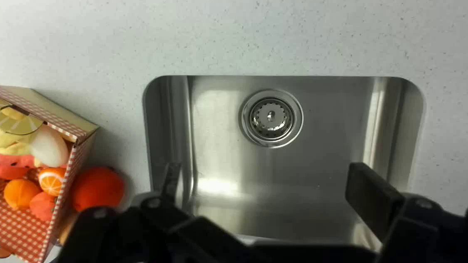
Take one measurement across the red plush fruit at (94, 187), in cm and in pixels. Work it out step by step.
Physical size ≈ 7.6 cm
Edge pixels: (72, 191), (123, 184)
Size in the image = √((123 − 72)² + (191 − 184)²) = 51 px
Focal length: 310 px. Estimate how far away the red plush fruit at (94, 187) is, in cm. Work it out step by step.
Depth = focal length × physical size / size in the image = 310 × 7.6 / 51 = 46.2 cm
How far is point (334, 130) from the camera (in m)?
0.567
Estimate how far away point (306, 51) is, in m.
0.394
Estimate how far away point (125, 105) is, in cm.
48.2
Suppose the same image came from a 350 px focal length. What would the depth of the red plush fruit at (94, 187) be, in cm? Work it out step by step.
Depth = focal length × physical size / size in the image = 350 × 7.6 / 51 = 52.2 cm
